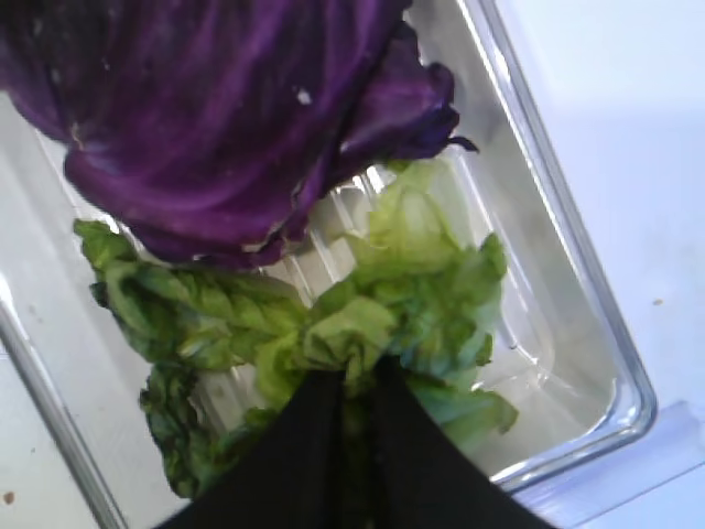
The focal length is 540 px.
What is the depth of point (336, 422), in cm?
9.7
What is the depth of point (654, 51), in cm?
17.8
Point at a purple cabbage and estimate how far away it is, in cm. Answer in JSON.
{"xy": [209, 118], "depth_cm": 13.0}
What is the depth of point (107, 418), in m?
0.180
